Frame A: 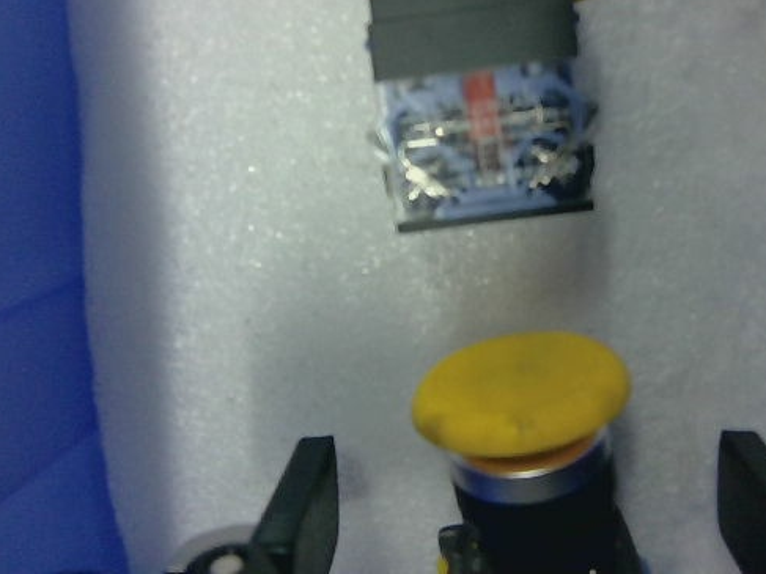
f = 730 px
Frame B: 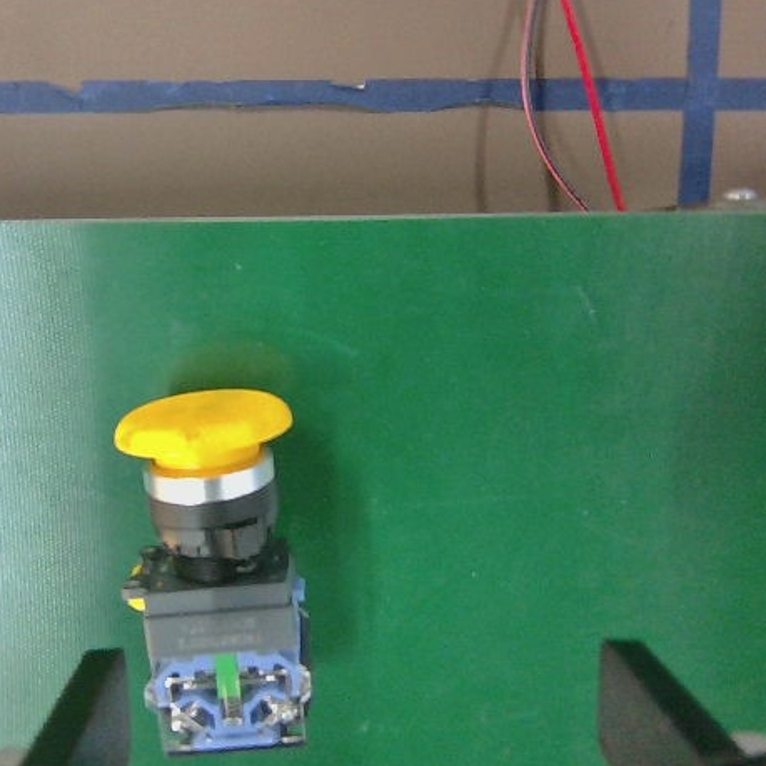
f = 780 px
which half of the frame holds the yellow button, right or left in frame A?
right

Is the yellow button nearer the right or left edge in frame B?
left

